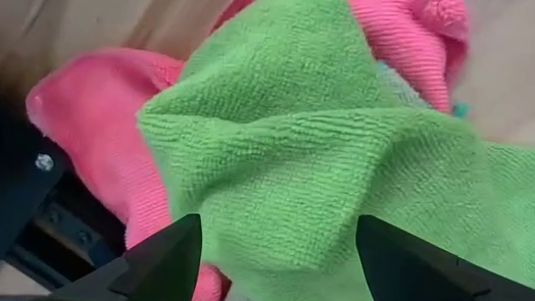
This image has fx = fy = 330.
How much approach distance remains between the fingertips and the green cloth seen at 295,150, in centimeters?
1.3 cm.

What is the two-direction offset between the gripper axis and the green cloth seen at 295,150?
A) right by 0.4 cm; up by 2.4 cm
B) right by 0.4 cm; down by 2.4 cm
A

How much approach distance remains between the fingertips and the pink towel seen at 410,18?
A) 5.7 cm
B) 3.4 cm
A

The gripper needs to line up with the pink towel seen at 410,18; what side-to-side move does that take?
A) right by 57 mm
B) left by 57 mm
A

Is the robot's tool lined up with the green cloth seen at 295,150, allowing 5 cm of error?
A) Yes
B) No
A

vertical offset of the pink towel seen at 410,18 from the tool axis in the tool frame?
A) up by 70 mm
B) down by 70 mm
A

